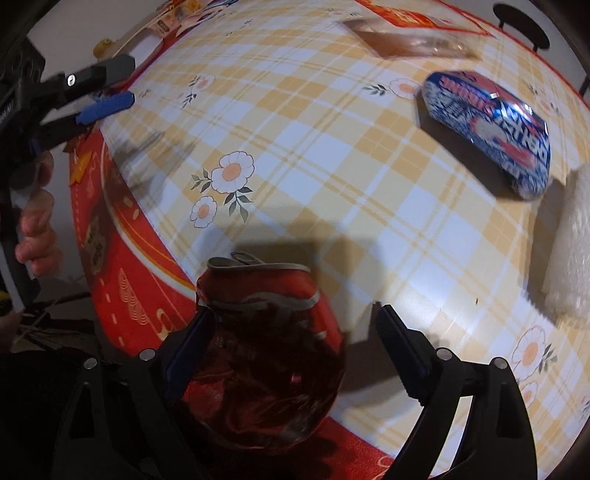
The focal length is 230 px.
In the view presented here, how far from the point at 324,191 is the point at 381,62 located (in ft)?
0.519

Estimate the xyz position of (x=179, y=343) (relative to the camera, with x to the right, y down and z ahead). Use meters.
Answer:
(-0.046, 0.039, 0.076)

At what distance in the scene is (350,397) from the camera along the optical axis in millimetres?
112

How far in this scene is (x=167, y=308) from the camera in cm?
16.4

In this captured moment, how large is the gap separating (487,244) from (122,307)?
32.3 cm

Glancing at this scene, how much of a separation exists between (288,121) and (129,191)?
206 mm

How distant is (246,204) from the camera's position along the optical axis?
0.159 metres

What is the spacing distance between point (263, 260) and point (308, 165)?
0.234 ft

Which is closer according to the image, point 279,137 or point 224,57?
point 279,137

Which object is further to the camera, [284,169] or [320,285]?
[284,169]

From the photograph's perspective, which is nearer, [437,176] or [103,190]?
[437,176]

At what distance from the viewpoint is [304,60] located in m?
0.181

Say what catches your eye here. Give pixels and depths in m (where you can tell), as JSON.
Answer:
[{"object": "checked table", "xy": [332, 185], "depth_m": 0.143}, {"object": "crushed red can", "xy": [266, 355]}]

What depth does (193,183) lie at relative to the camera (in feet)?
0.593

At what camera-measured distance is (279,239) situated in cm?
14.6

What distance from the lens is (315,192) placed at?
146 mm

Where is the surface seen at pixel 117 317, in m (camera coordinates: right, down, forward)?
(-0.195, 0.079, 0.185)

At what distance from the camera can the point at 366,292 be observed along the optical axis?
0.407 ft
